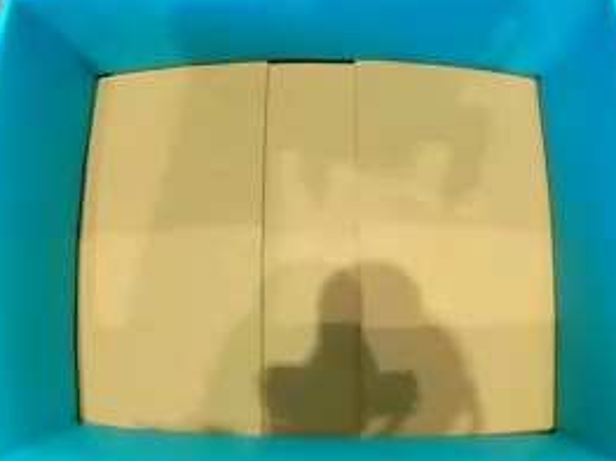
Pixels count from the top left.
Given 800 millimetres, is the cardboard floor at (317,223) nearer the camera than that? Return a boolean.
true
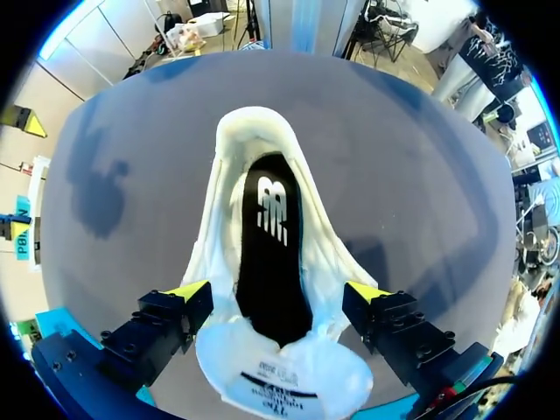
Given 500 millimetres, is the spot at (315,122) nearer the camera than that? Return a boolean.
true
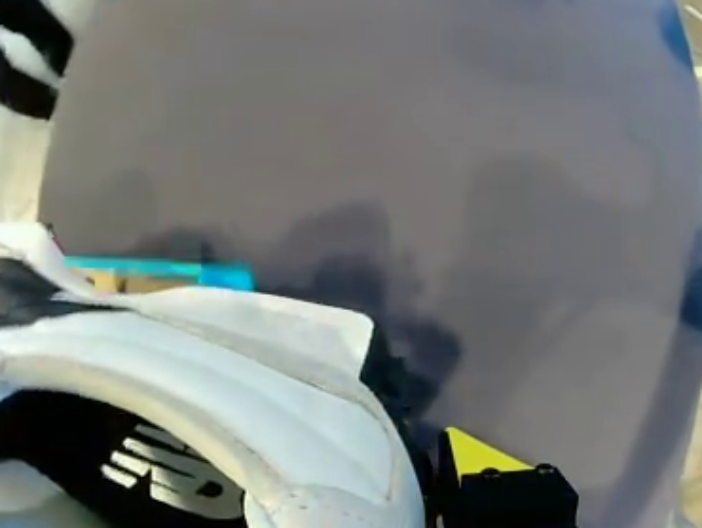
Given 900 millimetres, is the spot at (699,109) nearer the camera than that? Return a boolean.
true
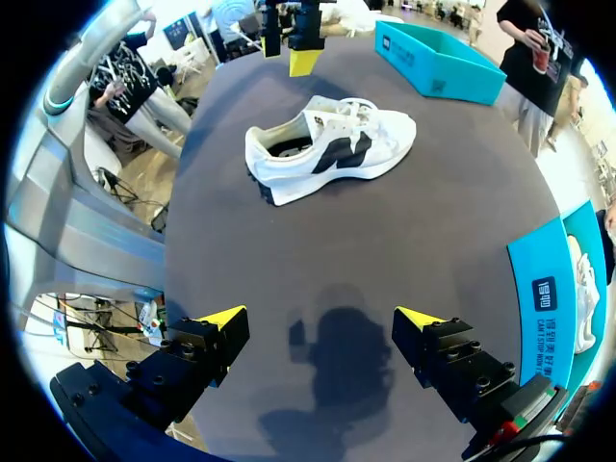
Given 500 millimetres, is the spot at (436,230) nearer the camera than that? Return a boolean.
true
